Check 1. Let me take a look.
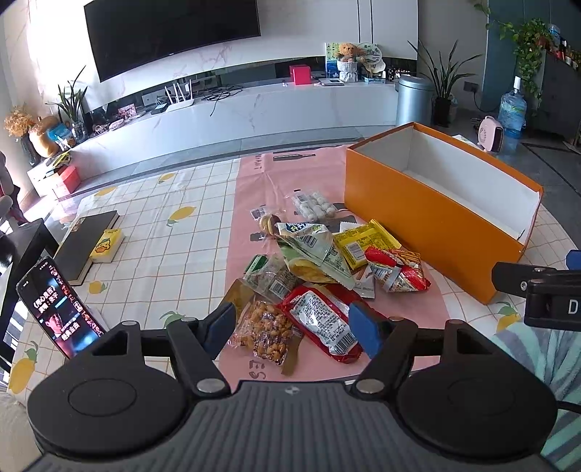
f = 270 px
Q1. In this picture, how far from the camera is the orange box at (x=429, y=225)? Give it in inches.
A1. about 13.2 inches

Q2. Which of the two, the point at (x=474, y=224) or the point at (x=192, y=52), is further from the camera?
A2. the point at (x=192, y=52)

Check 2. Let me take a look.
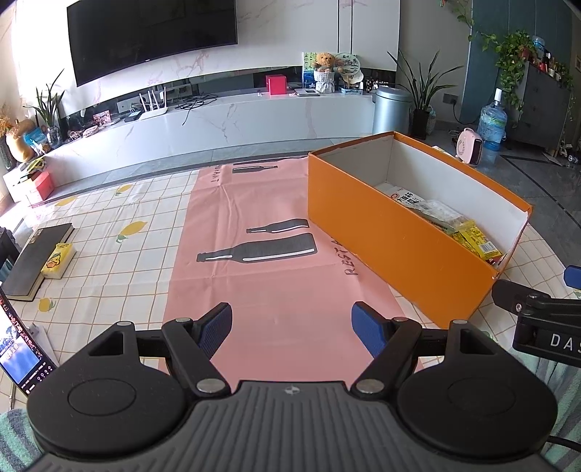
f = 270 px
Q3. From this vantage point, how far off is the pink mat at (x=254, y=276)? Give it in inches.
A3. about 14.1 inches

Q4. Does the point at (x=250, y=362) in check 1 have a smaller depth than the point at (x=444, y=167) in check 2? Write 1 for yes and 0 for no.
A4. 1

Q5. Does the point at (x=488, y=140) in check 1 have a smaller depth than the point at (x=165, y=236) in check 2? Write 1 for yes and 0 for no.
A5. 0

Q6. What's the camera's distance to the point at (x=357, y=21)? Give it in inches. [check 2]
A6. about 55.0 inches

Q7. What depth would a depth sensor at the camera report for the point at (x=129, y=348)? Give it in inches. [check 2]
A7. about 2.8 inches

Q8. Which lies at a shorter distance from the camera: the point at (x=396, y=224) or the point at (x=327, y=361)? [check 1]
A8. the point at (x=327, y=361)

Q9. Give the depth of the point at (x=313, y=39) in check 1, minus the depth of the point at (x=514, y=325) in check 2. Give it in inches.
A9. 48.1 inches

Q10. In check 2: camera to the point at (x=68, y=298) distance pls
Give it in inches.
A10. about 12.6 inches

